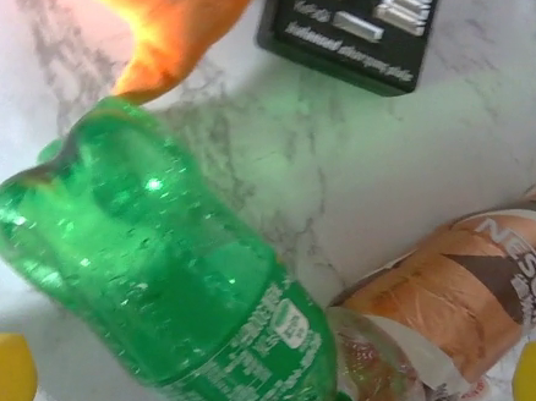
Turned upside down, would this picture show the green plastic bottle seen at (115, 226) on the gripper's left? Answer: No.
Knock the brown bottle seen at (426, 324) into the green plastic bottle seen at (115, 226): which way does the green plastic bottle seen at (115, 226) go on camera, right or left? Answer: Left.
